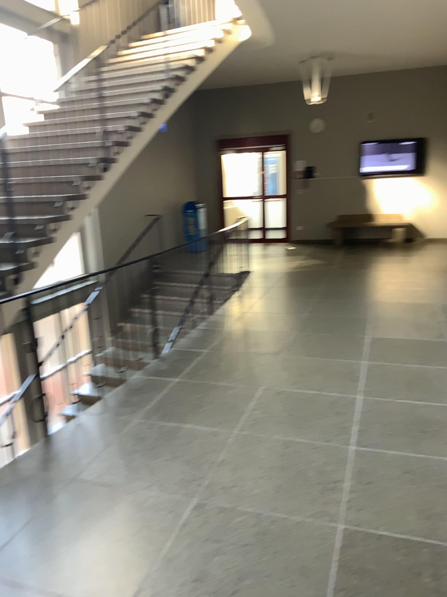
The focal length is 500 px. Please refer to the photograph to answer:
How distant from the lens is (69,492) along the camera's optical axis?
251 centimetres

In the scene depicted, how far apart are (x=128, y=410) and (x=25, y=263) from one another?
55.7 inches

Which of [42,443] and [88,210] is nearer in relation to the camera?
[42,443]

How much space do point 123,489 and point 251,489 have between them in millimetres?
648

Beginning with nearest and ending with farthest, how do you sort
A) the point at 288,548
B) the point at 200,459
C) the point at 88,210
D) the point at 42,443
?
1. the point at 288,548
2. the point at 200,459
3. the point at 42,443
4. the point at 88,210

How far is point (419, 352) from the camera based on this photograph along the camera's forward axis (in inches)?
166

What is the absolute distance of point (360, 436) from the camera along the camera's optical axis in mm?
2912

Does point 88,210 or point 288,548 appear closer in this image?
point 288,548

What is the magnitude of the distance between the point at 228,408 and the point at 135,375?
94 cm

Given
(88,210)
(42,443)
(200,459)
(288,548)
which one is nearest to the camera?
(288,548)

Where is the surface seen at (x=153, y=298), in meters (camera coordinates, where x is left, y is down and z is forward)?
(0.67, 0.02, 4.68)

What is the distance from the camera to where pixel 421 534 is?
6.95 feet

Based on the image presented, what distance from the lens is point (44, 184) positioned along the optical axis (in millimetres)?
4582

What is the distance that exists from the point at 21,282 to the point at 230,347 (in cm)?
187

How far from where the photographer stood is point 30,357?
299cm

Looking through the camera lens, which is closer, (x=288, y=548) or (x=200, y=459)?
(x=288, y=548)

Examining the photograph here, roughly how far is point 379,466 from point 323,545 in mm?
681

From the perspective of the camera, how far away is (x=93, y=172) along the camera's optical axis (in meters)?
4.73

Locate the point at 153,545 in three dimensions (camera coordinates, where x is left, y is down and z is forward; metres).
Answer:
(0.30, 1.06, 2.11)

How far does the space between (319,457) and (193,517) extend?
807mm

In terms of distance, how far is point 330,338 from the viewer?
4.68 metres

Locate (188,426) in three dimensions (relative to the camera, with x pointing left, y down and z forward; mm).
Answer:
(226, 818, 3123)

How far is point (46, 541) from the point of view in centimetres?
217
